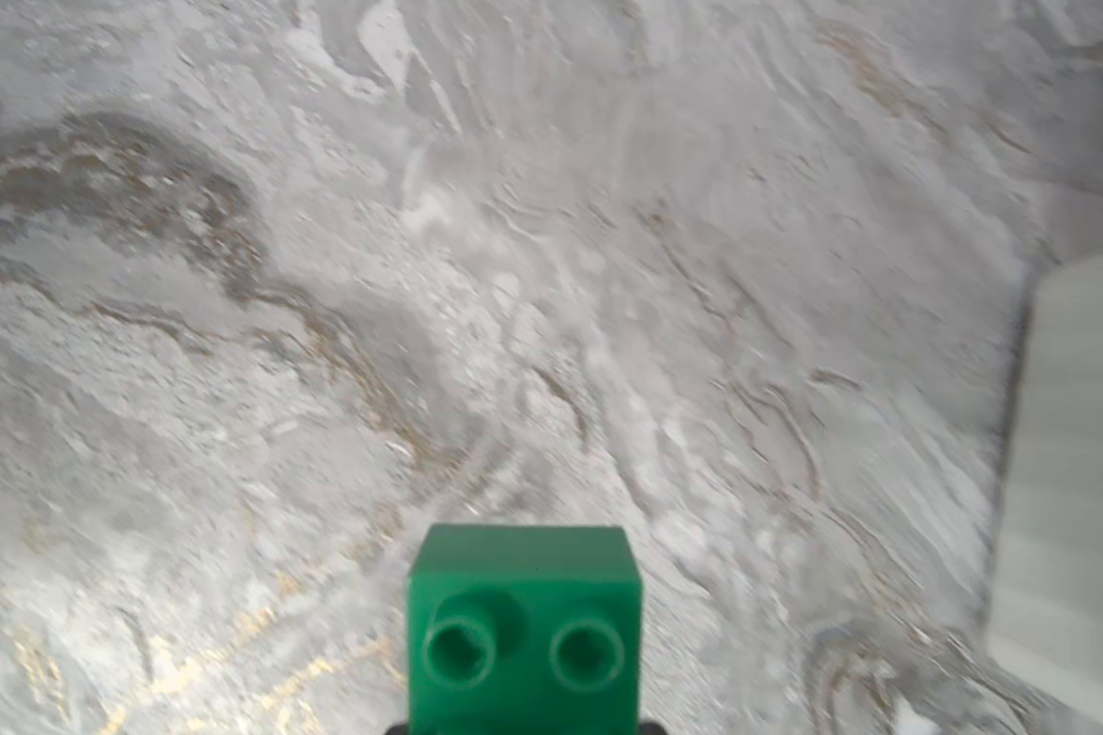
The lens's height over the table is 266 mm.
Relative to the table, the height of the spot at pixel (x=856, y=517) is 0 mm.
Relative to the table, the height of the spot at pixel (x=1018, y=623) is 24 mm.
